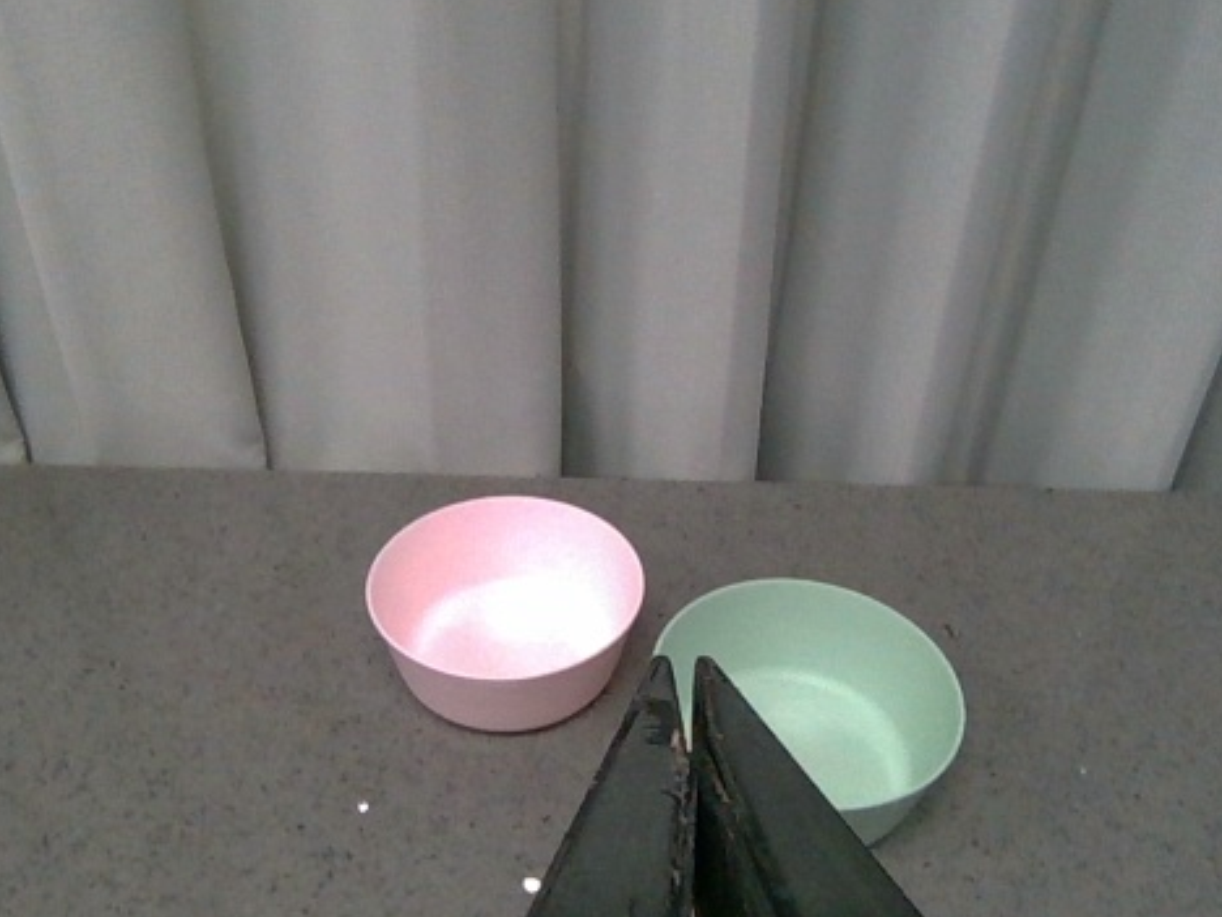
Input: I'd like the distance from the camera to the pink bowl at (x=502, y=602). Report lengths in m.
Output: 0.497m.
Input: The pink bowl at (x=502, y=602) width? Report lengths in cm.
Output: 11.3cm.
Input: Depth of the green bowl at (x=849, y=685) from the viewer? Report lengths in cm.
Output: 44.3cm.
